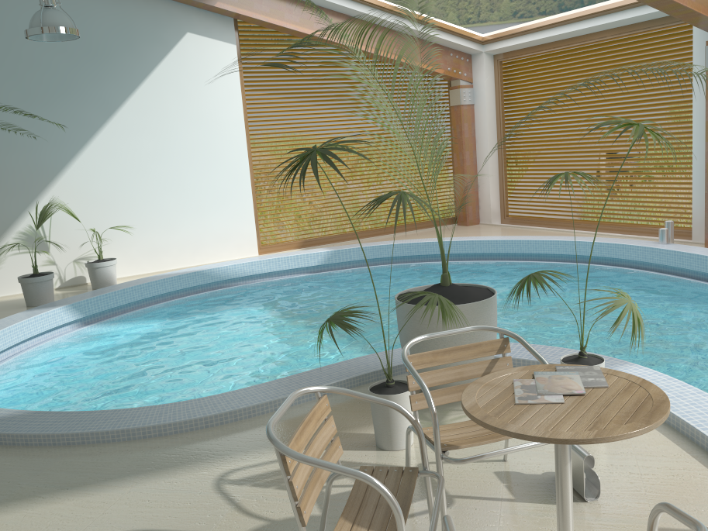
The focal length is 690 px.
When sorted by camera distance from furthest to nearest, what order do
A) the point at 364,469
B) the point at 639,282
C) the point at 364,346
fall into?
the point at 639,282 → the point at 364,346 → the point at 364,469

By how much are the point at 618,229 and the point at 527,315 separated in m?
4.02

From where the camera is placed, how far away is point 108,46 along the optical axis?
31.3ft

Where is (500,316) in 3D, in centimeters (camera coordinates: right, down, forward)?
(155, 54, 723)

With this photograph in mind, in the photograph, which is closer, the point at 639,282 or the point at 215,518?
the point at 215,518

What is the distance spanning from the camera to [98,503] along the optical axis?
3.43 m

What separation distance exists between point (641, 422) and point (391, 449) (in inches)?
70.9

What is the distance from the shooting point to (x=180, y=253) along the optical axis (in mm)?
10371

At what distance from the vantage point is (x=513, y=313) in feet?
24.0

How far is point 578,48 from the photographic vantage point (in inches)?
423

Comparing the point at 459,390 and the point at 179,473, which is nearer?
the point at 459,390

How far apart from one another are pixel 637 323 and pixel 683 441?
66 cm

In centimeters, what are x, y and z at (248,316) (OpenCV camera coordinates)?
(-125, 61, 816)

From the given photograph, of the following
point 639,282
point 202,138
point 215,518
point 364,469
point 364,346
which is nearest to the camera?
point 364,469

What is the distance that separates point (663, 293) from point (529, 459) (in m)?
4.91

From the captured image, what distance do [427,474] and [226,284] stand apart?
7.69 metres

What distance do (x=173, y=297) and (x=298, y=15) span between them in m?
4.69

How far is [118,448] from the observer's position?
4.07 meters

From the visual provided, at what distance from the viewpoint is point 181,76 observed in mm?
10085

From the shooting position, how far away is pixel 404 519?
2.38m

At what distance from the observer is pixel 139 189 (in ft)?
32.7

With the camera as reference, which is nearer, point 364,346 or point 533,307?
point 364,346

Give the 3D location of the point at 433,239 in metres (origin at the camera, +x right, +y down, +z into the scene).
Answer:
(1.25, -0.40, 10.76)
